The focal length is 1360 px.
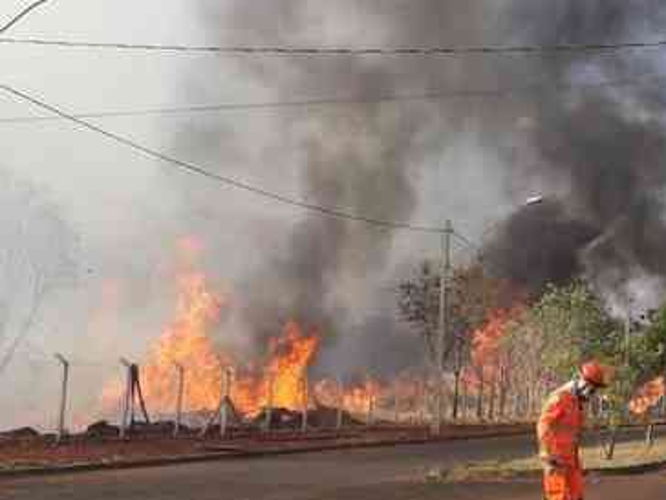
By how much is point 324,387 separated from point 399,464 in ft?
143

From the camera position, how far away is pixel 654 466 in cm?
2631

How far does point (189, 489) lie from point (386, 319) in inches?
2038

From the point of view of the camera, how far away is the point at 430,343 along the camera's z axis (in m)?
60.7

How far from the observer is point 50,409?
44.6m

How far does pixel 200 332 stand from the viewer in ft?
168

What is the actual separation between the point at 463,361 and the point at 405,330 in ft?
30.7

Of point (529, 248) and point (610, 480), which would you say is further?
point (529, 248)

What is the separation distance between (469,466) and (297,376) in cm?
3277

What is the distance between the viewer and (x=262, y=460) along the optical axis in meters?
27.5

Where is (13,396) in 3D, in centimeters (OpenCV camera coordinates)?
(-924, 423, 4038)

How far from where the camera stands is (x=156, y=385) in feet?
154

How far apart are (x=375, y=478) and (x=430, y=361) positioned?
44.0 meters

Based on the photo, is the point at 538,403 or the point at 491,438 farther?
the point at 538,403

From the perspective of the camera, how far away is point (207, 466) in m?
25.1

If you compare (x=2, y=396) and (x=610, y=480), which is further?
(x=2, y=396)

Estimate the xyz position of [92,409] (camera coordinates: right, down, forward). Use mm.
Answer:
(-7756, 5134, 44879)

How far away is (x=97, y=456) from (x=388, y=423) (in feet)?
92.3

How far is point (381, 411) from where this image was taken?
68627 millimetres

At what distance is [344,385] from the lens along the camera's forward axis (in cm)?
7101

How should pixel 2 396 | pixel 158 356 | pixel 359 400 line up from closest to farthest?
pixel 2 396, pixel 158 356, pixel 359 400

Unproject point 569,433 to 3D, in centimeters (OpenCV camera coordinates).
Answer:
(195, 150, 1117)

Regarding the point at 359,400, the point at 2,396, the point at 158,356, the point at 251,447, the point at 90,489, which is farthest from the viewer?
the point at 359,400
